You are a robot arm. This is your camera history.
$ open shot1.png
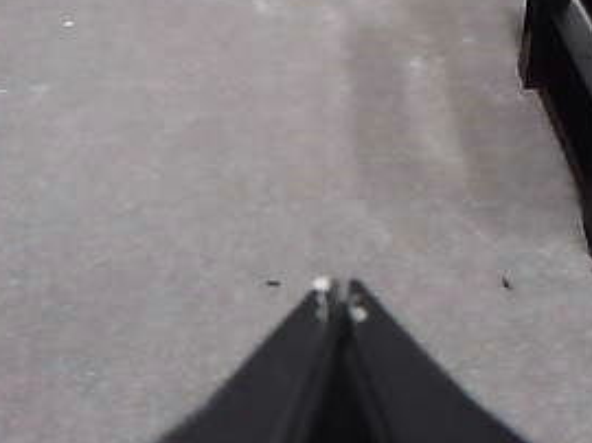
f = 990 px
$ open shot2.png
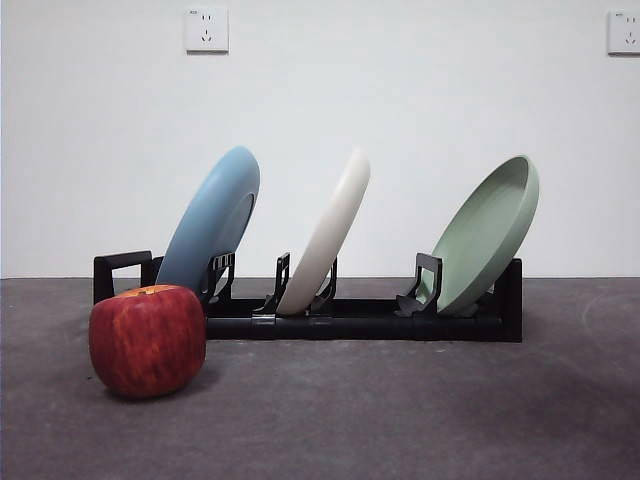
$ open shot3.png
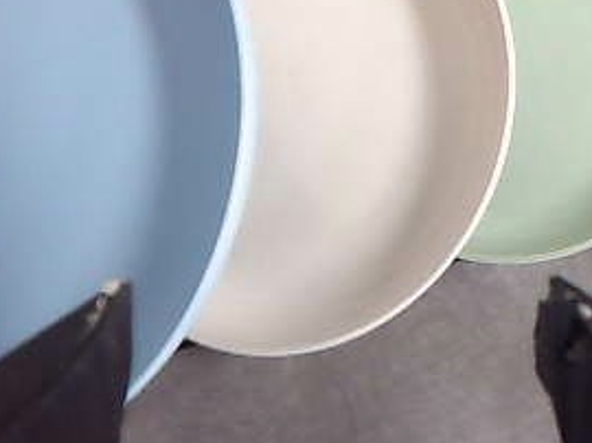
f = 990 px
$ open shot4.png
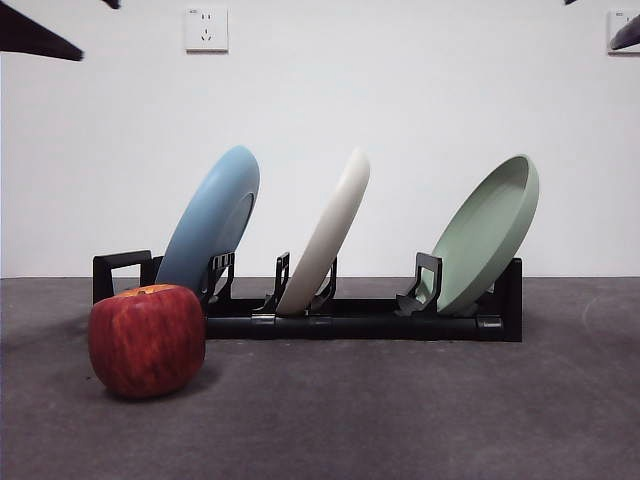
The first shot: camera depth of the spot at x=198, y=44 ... 43 cm
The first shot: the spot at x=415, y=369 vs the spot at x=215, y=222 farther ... The spot at x=215, y=222
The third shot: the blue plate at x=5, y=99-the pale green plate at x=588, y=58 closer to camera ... The blue plate
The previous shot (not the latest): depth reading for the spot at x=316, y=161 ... 40 cm
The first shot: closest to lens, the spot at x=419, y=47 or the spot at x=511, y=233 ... The spot at x=511, y=233
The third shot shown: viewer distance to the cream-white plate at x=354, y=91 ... 40 cm
